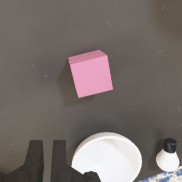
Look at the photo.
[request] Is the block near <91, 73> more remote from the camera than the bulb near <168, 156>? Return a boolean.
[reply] False
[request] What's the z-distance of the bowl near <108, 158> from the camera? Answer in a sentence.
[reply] The bowl near <108, 158> sits about 26.3 cm away.
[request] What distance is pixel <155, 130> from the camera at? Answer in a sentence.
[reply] Pixel <155, 130> sits about 26.4 cm away.
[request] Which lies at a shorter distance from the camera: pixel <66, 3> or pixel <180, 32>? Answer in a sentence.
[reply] Pretty sure it's pixel <66, 3>.
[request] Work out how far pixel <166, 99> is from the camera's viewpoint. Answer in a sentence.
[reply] That's 25.1 cm.
